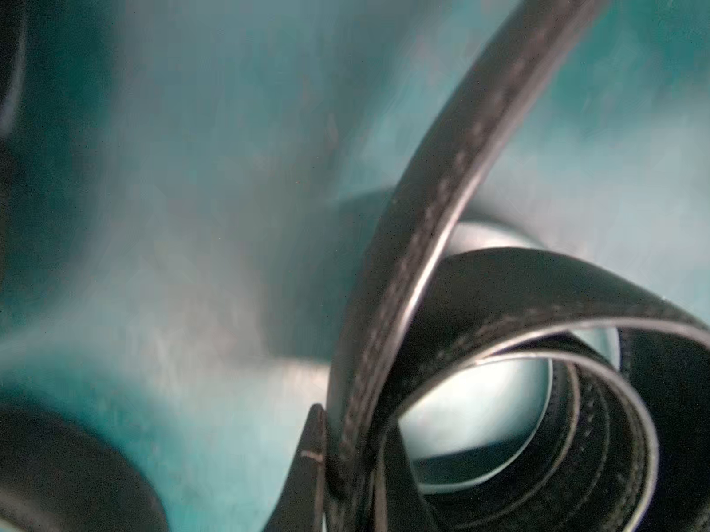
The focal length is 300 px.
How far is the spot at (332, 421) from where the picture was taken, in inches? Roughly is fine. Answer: 3 in, roughly.
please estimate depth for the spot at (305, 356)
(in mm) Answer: It's roughly 115 mm from the lens.
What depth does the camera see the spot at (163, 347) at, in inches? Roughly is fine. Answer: Looks like 4 in.
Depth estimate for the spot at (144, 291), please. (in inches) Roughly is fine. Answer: It's 4 in away.
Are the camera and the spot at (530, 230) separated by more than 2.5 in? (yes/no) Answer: yes
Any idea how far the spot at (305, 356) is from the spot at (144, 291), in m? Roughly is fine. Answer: That's roughly 0.06 m.
